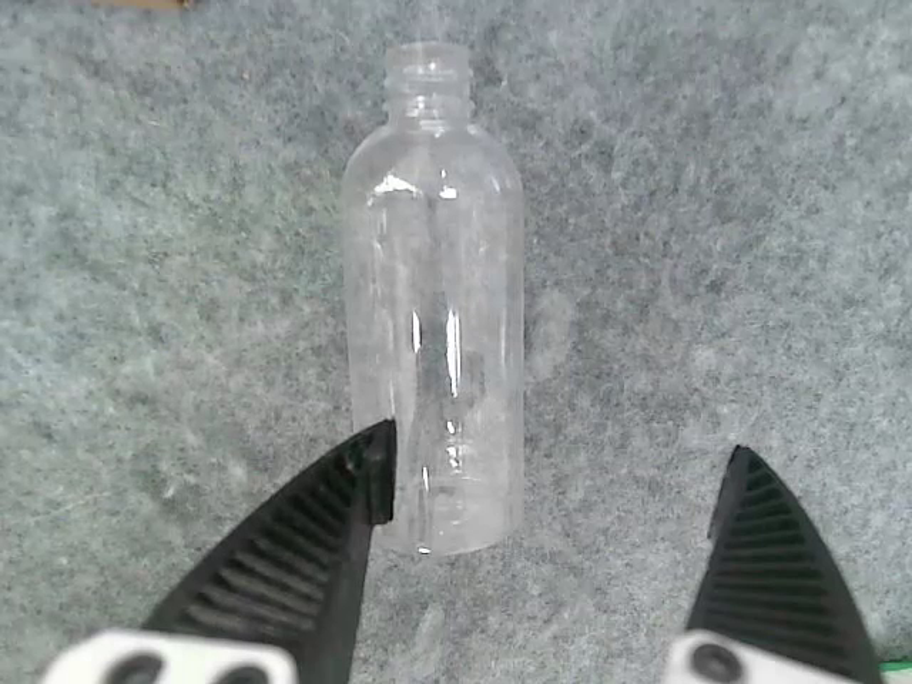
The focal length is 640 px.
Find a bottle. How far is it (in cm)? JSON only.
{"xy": [432, 188], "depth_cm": 16.4}
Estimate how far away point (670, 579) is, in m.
0.208
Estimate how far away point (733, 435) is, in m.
0.200
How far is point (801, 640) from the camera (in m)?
0.078
